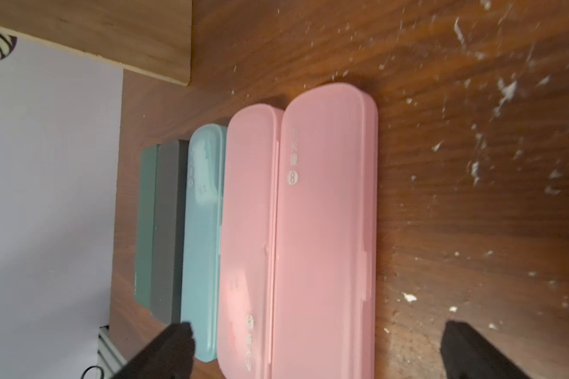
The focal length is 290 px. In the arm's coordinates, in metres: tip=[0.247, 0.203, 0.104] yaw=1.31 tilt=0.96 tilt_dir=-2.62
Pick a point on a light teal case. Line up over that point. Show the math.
Light teal case: pixel (206, 156)
Spot straight below the gripper: (427, 296)
Gap right in the picture: about -0.222 m
Gap up in the picture: about 0.101 m
Picture right, in the arm's axes = (cos(yaw), sin(yaw)) = (cos(1.31), sin(1.31)) = (0.258, 0.966)
Picture up, in the arm's axes = (-sin(yaw), cos(yaw)) = (-0.966, 0.258)
Move = gap right * picture right + gap up * picture up = -0.222 * (0.258, 0.966) + 0.101 * (-0.966, 0.258) = (-0.155, -0.188) m
Goal = tip + move = (0.247, 0.203) + (-0.155, -0.188) = (0.092, 0.015) m
Distance to move = sqrt((-0.155)^2 + (-0.188)^2) = 0.244 m
Lined up before moving (within 0.02 m)? 0.244 >= 0.02, so no
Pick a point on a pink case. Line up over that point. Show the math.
Pink case: pixel (325, 267)
Spot straight below the gripper: (427, 296)
Gap right in the picture: about -0.056 m
Gap up in the picture: about 0.010 m
Picture right, in the arm's axes = (cos(yaw), sin(yaw)) = (cos(1.31), sin(1.31)) = (0.258, 0.966)
Picture up, in the arm's axes = (-sin(yaw), cos(yaw)) = (-0.966, 0.258)
Move = gap right * picture right + gap up * picture up = -0.056 * (0.258, 0.966) + 0.010 * (-0.966, 0.258) = (-0.024, -0.052) m
Goal = tip + move = (0.247, 0.203) + (-0.024, -0.052) = (0.223, 0.151) m
Distance to move = sqrt((-0.024)^2 + (-0.052)^2) = 0.057 m
Lined up before moving (within 0.02 m)? 0.057 >= 0.02, so no
